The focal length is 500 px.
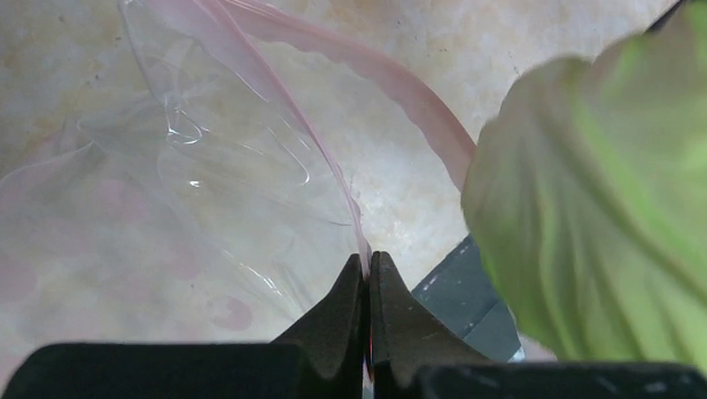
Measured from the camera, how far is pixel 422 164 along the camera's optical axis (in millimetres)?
411

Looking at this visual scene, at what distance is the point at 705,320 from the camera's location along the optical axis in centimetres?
9.6

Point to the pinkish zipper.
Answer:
(222, 28)

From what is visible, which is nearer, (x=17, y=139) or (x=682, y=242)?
(x=682, y=242)

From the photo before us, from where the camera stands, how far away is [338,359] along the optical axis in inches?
2.91

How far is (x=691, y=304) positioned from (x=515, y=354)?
0.39m

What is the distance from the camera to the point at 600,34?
0.48 m

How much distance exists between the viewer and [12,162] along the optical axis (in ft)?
0.99

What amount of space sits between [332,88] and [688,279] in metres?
0.31

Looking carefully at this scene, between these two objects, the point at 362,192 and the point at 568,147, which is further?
the point at 362,192

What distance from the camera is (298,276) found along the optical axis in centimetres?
37.3

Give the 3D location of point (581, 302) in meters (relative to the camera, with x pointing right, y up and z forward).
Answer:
(0.050, -0.023, 0.107)

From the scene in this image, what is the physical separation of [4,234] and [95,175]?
61 mm

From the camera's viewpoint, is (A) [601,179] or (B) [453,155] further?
(B) [453,155]

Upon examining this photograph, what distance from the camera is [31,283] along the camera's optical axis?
309 mm

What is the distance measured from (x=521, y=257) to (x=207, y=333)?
0.28m

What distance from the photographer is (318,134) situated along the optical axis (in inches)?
14.58

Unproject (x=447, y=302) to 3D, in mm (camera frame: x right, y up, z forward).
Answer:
(81, -88, 425)
